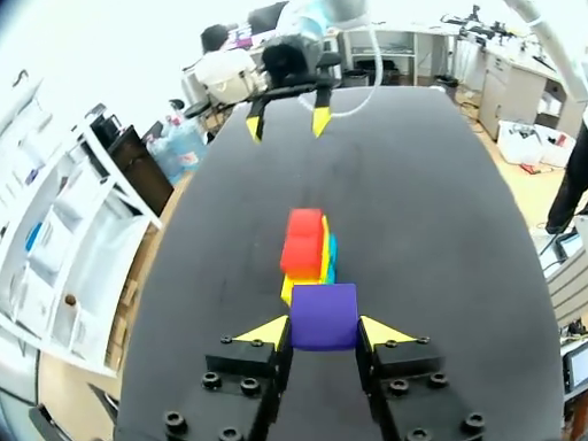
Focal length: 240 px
Which one is more distant from the lens: the purple cube or the red cubes?
The red cubes
What's the minimum gripper opening that fits around the purple cube?
33 millimetres
Quick check: how far is the purple cube @ column 324, row 315 from the red cubes @ column 304, row 242?
112 millimetres
